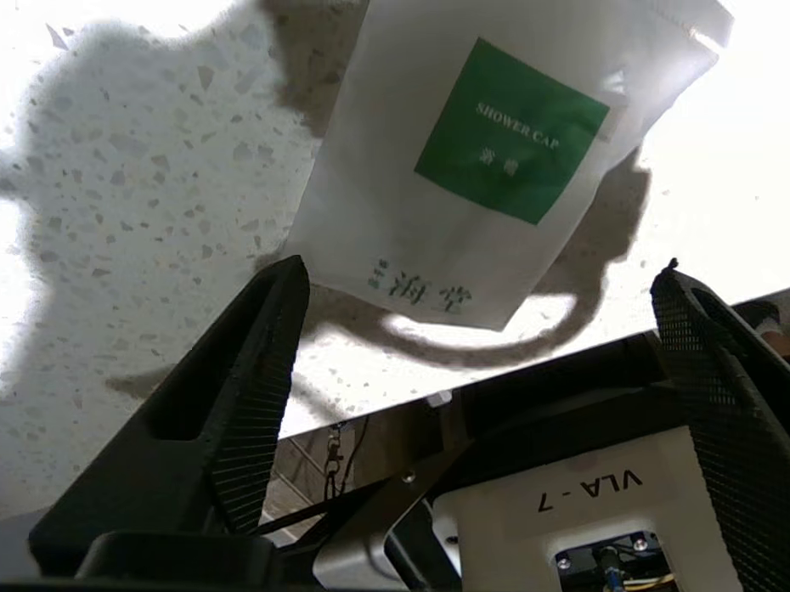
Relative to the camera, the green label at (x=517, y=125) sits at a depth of 0.11 m.
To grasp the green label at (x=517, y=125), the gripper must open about 0.03 m.
